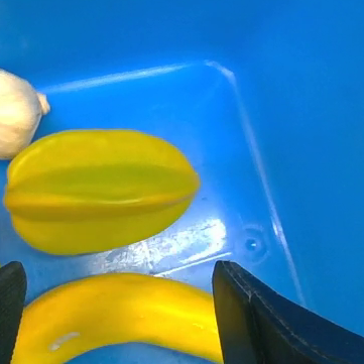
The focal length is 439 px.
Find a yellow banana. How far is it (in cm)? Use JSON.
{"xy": [122, 317], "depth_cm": 20.8}
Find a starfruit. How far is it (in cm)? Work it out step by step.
Position in the image: (97, 190)
Edge pixels: (4, 198), (200, 183)
Apparent size = √((200 - 4)² + (198 - 183)²) = 197 px
Real size ≈ 9.8 cm
Distance from the camera = focal length × real size / apparent size = 439 × 9.8 / 197 = 21.8 cm
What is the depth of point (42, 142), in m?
0.208
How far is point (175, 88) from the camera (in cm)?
26.7
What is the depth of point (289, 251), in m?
0.265
